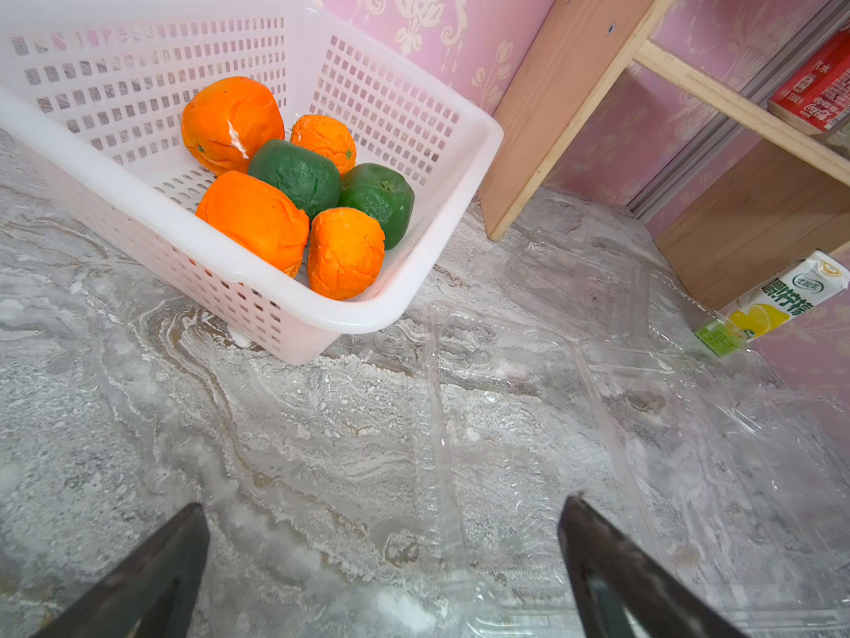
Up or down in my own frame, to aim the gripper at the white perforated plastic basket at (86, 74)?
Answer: Up.
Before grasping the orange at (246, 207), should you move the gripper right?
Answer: No.
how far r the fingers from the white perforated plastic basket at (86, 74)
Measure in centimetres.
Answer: 30.6 cm.
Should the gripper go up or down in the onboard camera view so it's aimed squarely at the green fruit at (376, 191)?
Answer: Up.
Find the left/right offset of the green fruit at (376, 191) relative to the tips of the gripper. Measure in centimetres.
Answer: Left: 0.7 cm.
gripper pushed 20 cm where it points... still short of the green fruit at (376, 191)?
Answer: Yes.
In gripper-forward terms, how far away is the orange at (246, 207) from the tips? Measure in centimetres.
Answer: 15.6 cm.
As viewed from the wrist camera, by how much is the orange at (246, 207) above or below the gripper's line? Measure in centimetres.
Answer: Up: 4.4 cm.
